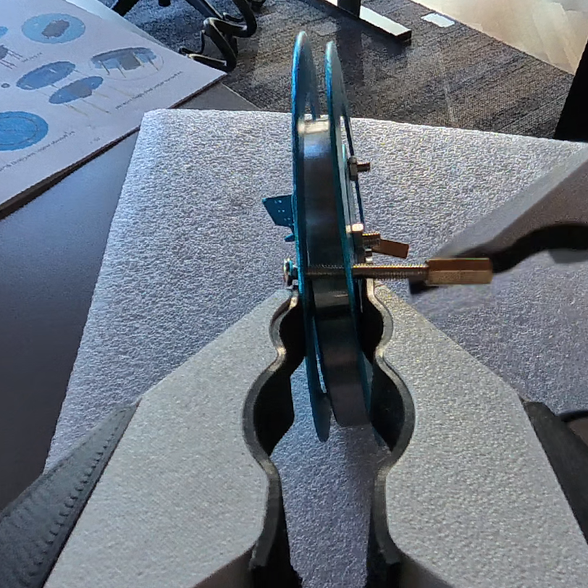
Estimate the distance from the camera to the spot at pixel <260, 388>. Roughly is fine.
4 inches
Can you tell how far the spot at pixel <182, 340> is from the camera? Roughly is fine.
9 inches
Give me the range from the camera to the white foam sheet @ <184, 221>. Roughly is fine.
11 inches
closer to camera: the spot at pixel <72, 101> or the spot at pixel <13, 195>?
the spot at pixel <13, 195>
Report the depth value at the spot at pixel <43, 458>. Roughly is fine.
8 inches
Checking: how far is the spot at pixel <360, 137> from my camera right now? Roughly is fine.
13 inches
